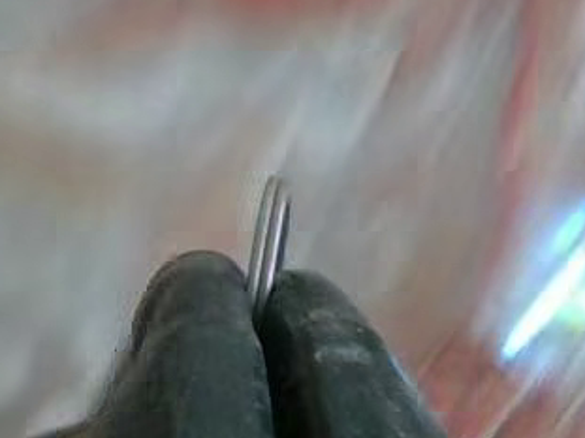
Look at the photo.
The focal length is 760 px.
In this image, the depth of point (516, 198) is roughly 26.4 cm.
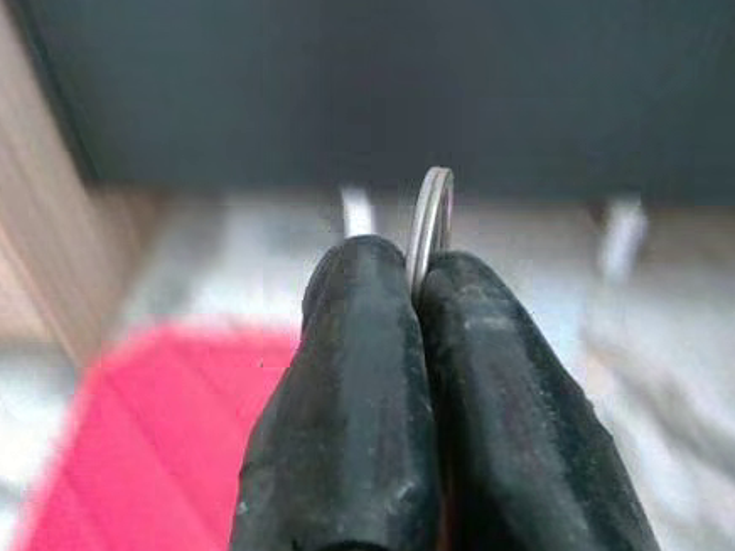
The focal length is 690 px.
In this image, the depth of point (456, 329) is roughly 7.1 cm.
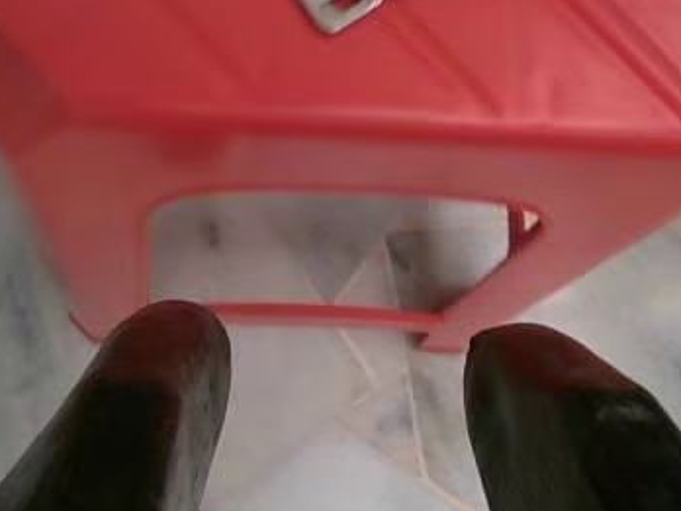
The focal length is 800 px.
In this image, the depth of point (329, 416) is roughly 65.2 cm.
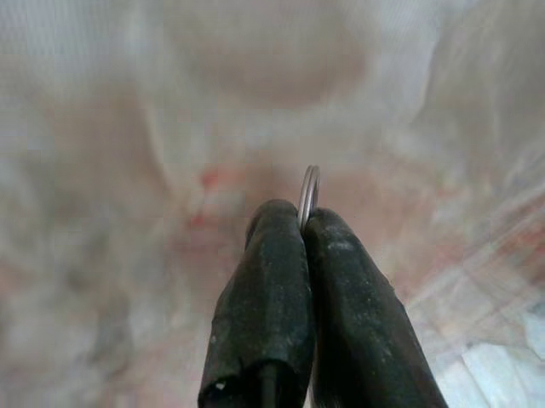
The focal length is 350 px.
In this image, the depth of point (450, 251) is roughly 26.1 cm.
